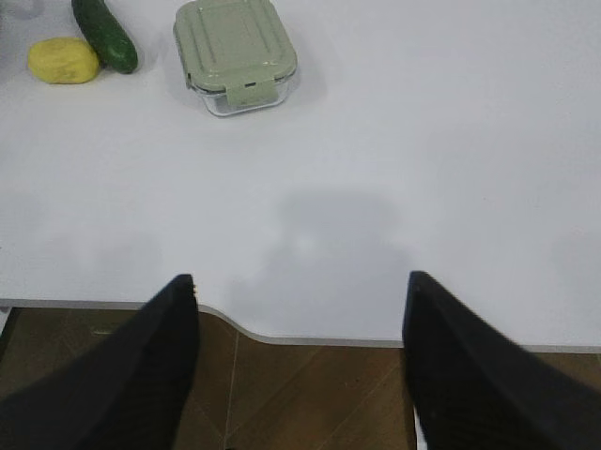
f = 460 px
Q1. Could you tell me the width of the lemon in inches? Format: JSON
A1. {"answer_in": 1.8}

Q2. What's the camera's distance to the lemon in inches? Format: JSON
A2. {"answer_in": 18.6}

